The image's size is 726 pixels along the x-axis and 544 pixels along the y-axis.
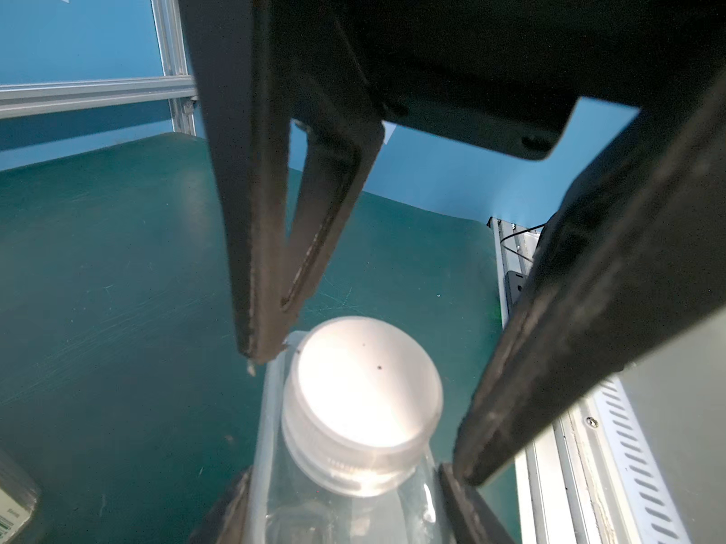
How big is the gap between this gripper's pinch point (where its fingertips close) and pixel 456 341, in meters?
0.251

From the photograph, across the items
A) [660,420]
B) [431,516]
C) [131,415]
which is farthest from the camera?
[660,420]

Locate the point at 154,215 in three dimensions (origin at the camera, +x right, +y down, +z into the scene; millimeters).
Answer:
(-267, -67, 391)

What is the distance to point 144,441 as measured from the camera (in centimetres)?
19.0

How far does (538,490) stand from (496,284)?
244mm

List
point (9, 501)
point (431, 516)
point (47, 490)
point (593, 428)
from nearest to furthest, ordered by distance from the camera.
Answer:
point (431, 516)
point (9, 501)
point (47, 490)
point (593, 428)

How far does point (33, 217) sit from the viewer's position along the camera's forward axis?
1.126 feet

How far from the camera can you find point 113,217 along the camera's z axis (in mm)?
369

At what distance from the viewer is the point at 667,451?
0.271 meters

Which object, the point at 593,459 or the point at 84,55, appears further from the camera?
the point at 84,55

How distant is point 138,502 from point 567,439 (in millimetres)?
323

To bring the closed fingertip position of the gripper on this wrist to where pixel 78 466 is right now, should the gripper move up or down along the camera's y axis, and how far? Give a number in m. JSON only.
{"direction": "down", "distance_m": 0.052}

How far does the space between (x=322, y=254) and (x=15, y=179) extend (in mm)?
543

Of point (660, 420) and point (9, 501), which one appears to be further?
point (660, 420)

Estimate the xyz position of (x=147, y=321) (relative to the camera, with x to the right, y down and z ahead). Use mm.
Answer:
(-189, 42, 261)

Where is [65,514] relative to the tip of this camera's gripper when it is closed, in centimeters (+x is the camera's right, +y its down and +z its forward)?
(-16.3, 6.7, 6.3)

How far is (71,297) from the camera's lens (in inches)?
10.45

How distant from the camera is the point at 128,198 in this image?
1.344ft

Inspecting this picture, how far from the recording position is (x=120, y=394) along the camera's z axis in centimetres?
20.9

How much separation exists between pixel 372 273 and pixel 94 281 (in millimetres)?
284

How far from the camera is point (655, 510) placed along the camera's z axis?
22.7cm

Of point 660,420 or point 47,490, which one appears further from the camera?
point 660,420

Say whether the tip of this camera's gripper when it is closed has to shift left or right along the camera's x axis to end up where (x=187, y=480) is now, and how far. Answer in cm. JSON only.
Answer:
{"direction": "left", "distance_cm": 10.7}

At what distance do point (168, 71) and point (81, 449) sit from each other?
0.667 meters

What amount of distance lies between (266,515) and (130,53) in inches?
28.83

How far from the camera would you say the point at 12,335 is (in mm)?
227

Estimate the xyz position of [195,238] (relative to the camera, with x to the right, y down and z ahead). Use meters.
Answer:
(-0.203, -0.036, 0.368)
